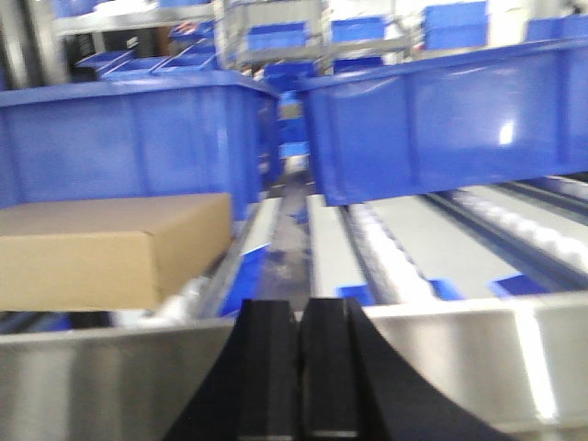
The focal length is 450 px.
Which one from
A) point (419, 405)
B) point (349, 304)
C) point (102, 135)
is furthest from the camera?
point (102, 135)

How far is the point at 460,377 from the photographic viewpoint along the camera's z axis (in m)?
0.225

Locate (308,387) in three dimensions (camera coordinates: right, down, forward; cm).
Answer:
(0.3, 3.3, 8.2)

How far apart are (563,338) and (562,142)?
457 mm

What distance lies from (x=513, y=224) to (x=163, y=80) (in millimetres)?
399

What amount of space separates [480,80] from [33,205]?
54.2cm

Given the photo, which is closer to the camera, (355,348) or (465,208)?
(355,348)

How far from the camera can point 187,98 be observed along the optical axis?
45.4 centimetres

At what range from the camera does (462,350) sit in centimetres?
22.9

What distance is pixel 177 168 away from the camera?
0.471m

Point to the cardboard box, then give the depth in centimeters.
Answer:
[111,253], 30.0 centimeters

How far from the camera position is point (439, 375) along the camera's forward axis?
22.3cm

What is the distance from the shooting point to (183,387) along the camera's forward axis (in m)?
0.225

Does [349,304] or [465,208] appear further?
[465,208]

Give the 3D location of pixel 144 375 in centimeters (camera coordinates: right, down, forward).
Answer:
(-7.3, 8.4, 22.6)

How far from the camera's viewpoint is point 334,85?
0.586 metres

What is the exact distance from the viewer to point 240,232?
497 millimetres

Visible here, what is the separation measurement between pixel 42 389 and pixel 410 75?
0.513m
